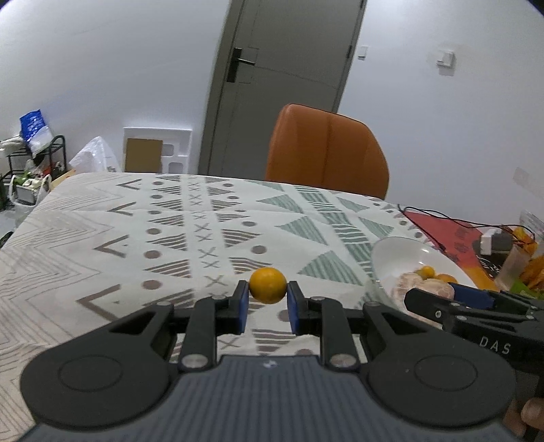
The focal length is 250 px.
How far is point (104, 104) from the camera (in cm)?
121.1
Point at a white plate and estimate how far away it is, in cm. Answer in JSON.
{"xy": [395, 255], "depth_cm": 32.9}
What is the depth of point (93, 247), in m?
0.238
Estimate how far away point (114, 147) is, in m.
1.384
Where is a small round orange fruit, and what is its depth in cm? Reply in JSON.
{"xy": [267, 281], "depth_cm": 14.5}
